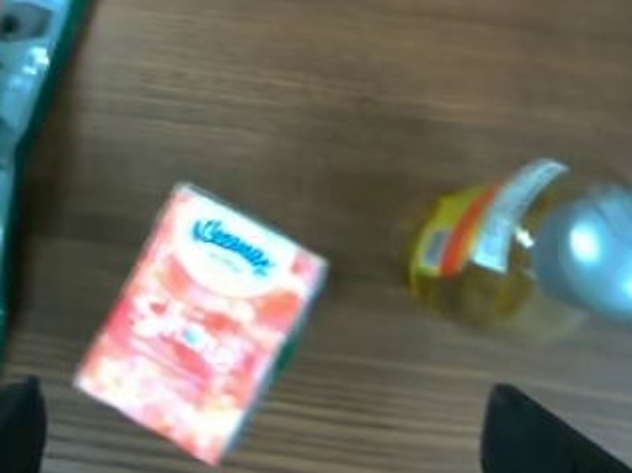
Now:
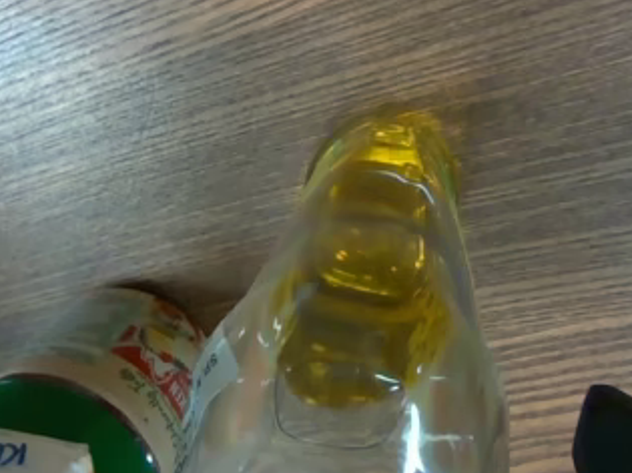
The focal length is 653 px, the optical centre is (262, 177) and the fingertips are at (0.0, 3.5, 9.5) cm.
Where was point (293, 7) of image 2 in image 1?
[455, 117]
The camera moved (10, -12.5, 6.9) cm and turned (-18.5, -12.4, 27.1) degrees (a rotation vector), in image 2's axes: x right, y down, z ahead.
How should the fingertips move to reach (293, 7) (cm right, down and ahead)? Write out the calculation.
Same point in image 1: (455, 117)
Lens distortion: small
With the camera's turn undone = (455, 117) rotated by (18.5, 12.4, -27.1) degrees = (534, -261)
Parallax in y = -261 - 7 = -268 px
Pixels from centre = -261 - 177 = -438 px
Depth = (focal length · move down - pixels from centre · move ahead) / parallax = (653 · (-12.5) - (-438) · 6.9) / (-268) = (-8162.5 - (-3022.2)) / (-268) = -5140.3 / (-268) = 19.2 cm
Right of the camera = (x - centre x) · depth / focal length = (293 - 262) · 19.2 / 653 = 0.9 cm
Down from the camera = (y - centre y) · depth / focal length = (7 - 177) · 19.2 / 653 = -5.0 cm
Offset = (right, down, depth) - fingertips = (0.9, -5.0, 19.2) - (0.0, 3.5, 9.5) = (0.9, -8.5, 9.7) cm
Would closing now pinch that exact spot? no
